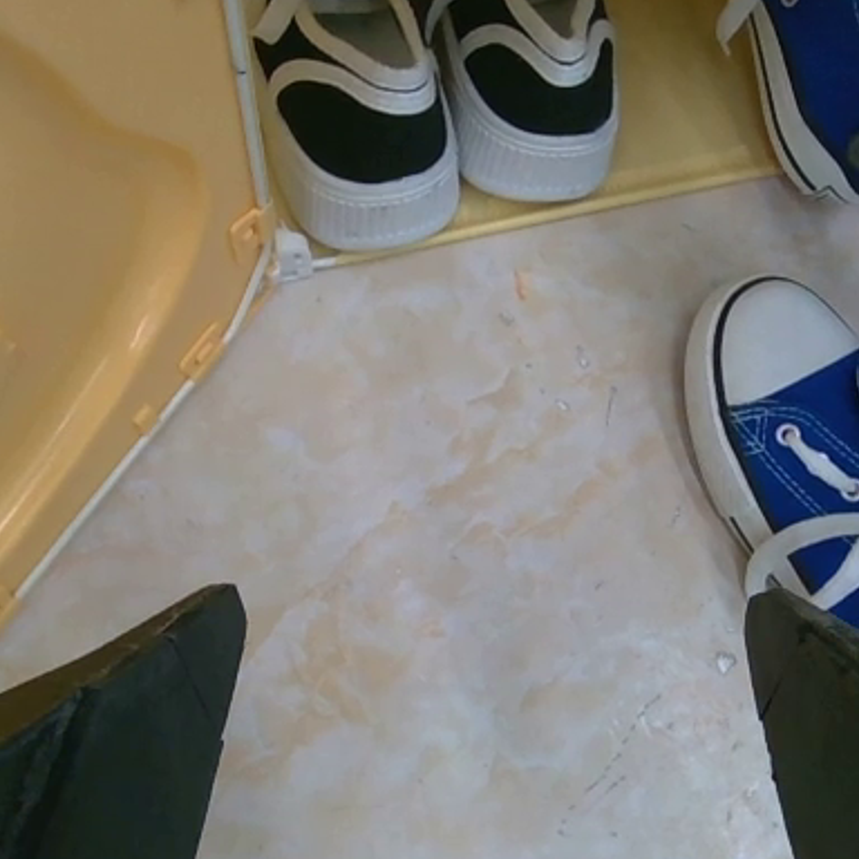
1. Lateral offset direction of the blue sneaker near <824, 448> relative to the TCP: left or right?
That's right.
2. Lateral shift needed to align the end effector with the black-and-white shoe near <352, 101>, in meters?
0.054 meters to the left, roughly.
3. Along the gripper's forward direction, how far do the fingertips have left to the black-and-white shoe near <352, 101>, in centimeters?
Around 23.8 centimeters to go.
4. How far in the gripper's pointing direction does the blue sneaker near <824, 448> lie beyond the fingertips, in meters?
0.165 meters from the fingertips.
